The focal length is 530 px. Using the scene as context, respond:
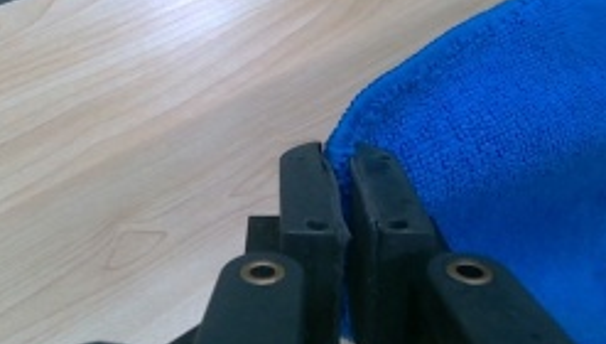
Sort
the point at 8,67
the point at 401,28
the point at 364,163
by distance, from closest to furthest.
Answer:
the point at 364,163, the point at 8,67, the point at 401,28

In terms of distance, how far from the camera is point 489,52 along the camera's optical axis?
134 millimetres

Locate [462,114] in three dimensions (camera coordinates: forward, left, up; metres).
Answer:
(0.118, -0.035, 0.013)

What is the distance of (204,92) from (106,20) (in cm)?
8.2

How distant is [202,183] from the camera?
0.891 feet

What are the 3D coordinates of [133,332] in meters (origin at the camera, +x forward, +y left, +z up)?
(0.225, 0.072, -0.068)

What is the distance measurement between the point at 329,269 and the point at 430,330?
0.63 inches

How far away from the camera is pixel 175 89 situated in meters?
0.302

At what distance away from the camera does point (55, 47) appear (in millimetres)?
302

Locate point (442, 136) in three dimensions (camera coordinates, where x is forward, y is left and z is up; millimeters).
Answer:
(115, -30, 8)

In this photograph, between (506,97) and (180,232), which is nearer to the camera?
(506,97)

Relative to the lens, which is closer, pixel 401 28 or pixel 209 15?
pixel 209 15

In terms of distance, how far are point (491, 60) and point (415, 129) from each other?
3.4 cm

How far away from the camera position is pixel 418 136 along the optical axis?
11.4cm

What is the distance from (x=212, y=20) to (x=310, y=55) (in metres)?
0.067

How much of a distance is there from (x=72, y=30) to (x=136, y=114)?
7.6 centimetres

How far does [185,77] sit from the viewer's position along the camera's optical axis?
308 mm

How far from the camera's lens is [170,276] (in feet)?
0.793

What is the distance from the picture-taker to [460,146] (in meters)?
0.114

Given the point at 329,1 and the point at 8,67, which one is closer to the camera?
the point at 8,67

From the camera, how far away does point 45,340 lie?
8.52 inches

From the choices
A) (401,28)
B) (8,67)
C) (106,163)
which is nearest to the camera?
(106,163)

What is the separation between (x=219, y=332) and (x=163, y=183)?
0.216 metres
